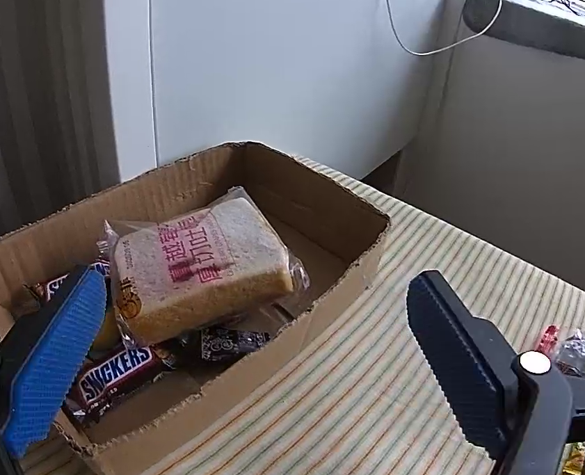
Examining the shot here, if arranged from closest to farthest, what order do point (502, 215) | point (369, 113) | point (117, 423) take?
point (117, 423)
point (369, 113)
point (502, 215)

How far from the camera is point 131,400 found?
233mm

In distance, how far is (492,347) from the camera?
8.1cm

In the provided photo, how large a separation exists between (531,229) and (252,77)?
64.2cm

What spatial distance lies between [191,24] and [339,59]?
236 millimetres

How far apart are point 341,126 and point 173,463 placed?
459mm

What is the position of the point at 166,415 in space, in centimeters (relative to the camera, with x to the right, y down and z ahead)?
(-5.4, 8.3, 17.7)

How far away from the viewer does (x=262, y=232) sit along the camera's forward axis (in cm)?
27.1

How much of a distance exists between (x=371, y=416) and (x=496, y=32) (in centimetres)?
66.1

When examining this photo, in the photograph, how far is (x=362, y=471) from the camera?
8.77 inches

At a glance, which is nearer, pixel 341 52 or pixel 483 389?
pixel 483 389

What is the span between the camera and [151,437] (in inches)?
7.08

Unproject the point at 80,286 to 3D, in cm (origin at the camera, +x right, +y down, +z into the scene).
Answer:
(-5.4, 1.5, 10.1)

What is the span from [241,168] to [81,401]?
0.811 ft

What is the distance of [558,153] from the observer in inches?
25.42

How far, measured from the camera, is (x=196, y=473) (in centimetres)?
21.1

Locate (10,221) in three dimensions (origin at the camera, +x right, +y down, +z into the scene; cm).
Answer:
(-28.8, -0.5, 37.3)

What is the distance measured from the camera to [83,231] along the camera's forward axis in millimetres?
289

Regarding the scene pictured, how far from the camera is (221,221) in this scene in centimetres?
27.4

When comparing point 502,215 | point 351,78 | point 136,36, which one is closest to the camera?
point 136,36

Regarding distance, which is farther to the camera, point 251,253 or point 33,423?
point 251,253

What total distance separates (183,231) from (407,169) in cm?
70.4
